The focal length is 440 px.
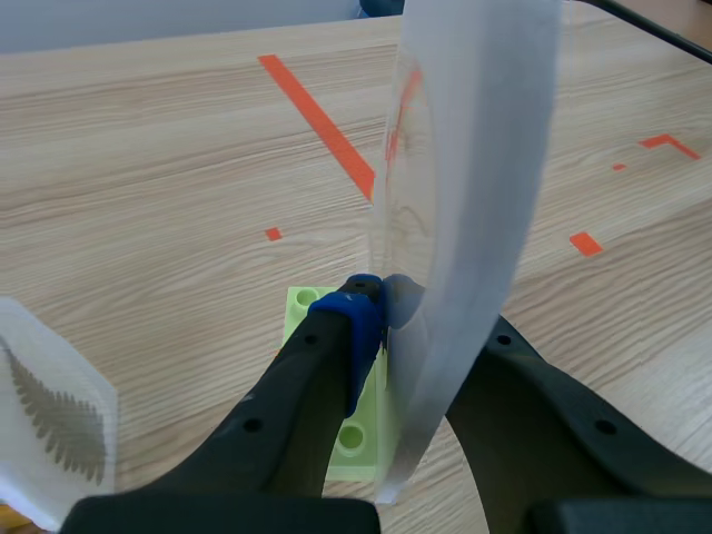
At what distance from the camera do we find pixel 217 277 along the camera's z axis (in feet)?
0.837

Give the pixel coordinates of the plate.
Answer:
(468, 168)

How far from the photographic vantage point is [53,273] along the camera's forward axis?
0.801 ft

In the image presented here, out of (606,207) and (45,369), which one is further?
(606,207)

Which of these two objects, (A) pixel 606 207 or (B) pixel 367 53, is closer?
(A) pixel 606 207

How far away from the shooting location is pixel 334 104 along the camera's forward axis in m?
0.390

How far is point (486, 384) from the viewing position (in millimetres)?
93

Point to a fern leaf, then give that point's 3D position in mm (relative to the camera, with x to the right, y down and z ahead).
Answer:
[61,411], at (-107, 49, 155)

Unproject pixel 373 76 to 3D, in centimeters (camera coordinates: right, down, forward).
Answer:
(1.3, -19.8, 43.2)

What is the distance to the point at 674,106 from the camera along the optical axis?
46.9cm

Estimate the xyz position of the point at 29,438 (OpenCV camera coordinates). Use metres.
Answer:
(-0.101, 0.050, 0.132)

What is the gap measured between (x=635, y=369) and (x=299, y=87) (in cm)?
34.8

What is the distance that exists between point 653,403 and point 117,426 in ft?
0.896

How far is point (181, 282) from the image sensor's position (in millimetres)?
250

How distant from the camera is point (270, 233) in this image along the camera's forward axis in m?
0.282

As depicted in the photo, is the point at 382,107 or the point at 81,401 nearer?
the point at 81,401

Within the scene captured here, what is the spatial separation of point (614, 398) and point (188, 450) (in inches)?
8.60

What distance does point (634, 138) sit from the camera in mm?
415

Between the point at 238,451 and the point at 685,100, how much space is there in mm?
607
